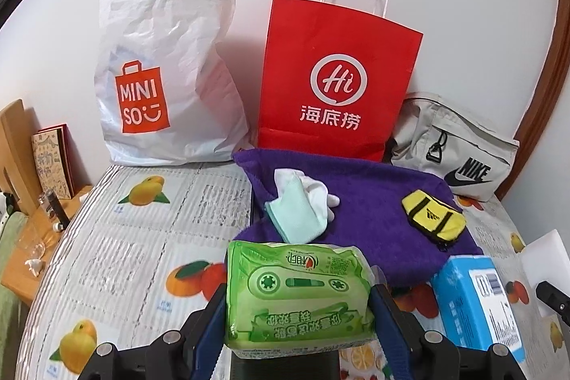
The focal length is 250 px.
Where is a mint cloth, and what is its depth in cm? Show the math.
Pixel: (294, 212)
Edge pixels: (274, 199), (329, 220)
Size in pixels = √((329 − 274)² + (220 − 199)²) = 59 px
Real size ≈ 7.1 cm
Distance = focal length × real size ÷ size in pixels = 250 × 7.1 ÷ 59 = 30.1 cm
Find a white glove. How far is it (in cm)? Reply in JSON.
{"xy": [318, 186], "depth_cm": 29.6}
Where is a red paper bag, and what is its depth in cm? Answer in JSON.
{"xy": [334, 82], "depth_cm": 32.5}
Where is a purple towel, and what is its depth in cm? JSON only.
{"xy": [371, 202], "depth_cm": 37.8}
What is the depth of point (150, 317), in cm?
20.3
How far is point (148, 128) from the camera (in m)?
0.274
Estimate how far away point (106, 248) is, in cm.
23.9
